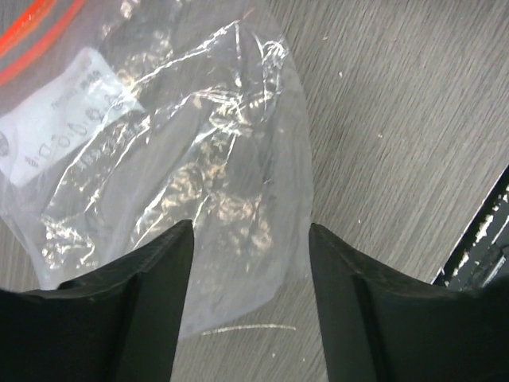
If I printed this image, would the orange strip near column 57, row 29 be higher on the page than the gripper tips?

yes

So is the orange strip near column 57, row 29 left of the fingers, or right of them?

left

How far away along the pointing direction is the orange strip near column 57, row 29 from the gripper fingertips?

0.16 meters

